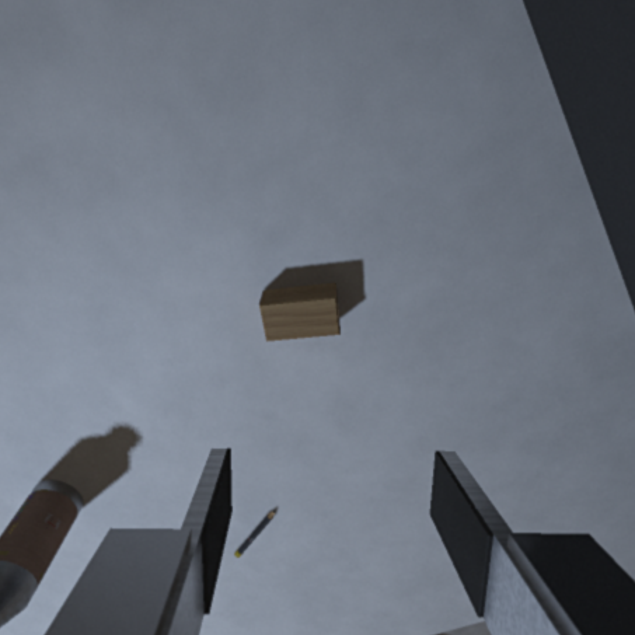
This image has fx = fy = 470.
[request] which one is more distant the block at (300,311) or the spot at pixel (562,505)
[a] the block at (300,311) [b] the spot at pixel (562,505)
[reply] [b]
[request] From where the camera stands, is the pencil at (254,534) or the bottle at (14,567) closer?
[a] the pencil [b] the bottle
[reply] [b]
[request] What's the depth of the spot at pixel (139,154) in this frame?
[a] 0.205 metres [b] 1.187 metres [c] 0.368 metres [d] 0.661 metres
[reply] [c]
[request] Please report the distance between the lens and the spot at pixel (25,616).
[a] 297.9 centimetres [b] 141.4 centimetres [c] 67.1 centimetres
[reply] [c]
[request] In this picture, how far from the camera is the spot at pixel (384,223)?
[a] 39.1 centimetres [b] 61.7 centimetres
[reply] [a]
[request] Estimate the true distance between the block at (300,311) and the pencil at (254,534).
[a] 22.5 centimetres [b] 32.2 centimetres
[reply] [b]
